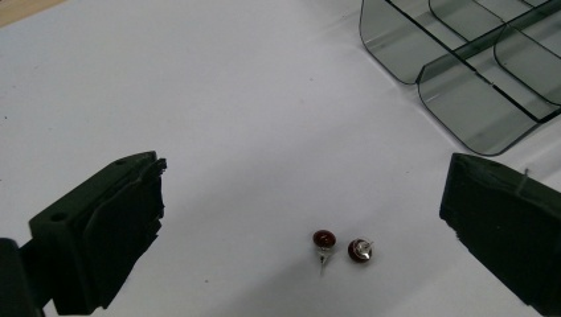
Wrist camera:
At what distance from the camera does the point at (422, 284) appear, in millimeters? Format: JSON
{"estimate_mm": 139}
Which has the lower depth value, the box at (463, 73) or the sheet at (218, 99)? Format: JSON
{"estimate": "box"}
From the camera's point of view, is the point at (424, 40) more than 90mm away? Format: JSON
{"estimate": true}
Depth estimate for the point at (531, 69), please. Give it in millimeters. Format: JSON
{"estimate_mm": 183}
closer to camera: the point at (535, 189) or the point at (474, 102)? Format: JSON
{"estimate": "point at (535, 189)"}
what is distance of the point at (520, 69) to the camera
Give it in millimeters. Format: JSON
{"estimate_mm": 184}
From the camera, how far is the point at (172, 299), in millimeters? Format: JSON
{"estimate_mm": 150}
